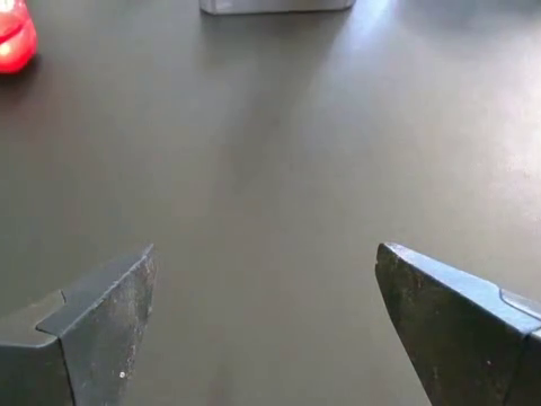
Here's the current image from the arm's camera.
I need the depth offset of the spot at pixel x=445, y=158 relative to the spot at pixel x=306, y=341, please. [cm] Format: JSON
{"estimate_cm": 8.1}
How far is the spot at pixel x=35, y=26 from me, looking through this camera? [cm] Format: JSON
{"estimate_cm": 37.0}
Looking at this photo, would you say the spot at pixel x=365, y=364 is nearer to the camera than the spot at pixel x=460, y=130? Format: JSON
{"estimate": true}
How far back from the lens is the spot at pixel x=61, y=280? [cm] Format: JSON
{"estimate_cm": 20.0}
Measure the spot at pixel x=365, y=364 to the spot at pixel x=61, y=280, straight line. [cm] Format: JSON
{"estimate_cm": 17.0}
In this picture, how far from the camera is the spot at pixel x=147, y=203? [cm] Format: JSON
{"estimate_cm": 23.5}
